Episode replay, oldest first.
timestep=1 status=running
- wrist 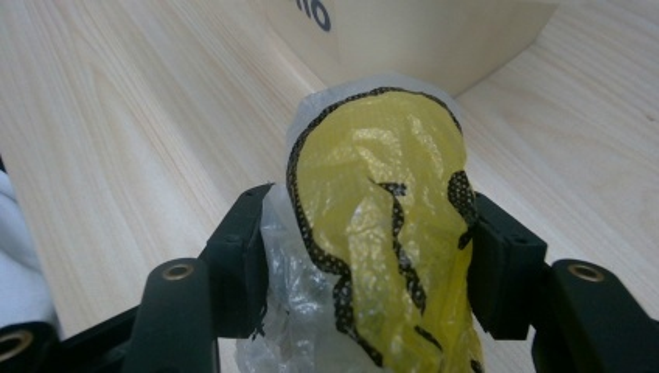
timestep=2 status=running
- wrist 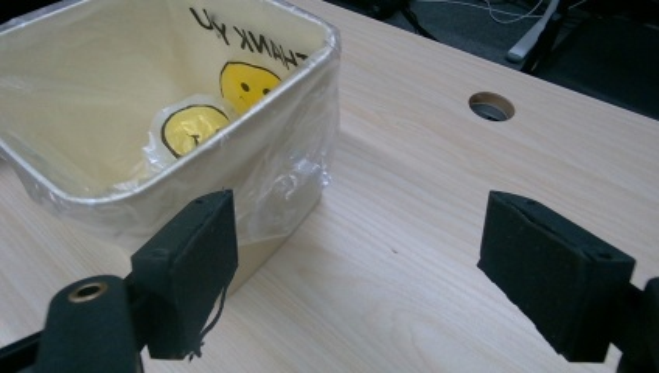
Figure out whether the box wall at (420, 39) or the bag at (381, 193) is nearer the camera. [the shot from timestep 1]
the bag

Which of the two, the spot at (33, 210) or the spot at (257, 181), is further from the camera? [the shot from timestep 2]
the spot at (33, 210)

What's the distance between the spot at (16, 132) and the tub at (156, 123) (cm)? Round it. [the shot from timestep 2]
7 cm

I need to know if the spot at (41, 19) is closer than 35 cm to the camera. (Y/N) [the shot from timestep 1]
Y

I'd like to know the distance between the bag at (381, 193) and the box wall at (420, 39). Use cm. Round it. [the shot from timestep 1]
9 cm

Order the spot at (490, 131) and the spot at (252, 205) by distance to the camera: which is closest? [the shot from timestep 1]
the spot at (252, 205)

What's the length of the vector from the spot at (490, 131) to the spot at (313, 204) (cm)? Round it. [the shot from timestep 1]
15 cm

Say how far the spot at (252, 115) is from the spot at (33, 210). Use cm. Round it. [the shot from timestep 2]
26 cm

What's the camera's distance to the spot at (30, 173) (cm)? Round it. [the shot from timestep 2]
13 cm

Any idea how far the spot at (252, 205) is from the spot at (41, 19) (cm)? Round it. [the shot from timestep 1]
28 cm

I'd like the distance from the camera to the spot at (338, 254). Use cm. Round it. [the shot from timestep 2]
26 cm

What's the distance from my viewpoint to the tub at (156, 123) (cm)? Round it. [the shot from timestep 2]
23 cm

